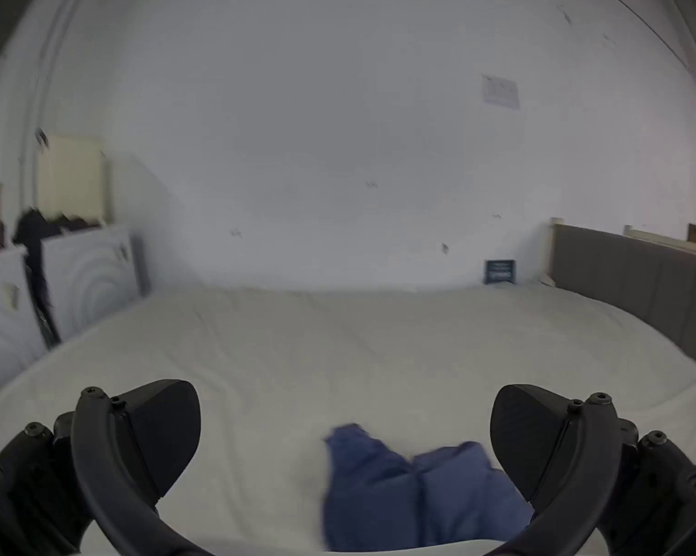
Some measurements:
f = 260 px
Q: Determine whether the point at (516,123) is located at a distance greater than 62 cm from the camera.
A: yes
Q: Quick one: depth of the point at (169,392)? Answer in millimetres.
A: It's roughly 67 mm from the lens.
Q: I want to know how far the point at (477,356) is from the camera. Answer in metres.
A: Around 0.603 m.
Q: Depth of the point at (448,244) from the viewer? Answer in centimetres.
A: Maybe 113.6 cm.
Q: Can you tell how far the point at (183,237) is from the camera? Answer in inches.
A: The camera is 45.4 in from the point at (183,237).
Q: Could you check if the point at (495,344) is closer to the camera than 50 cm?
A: no
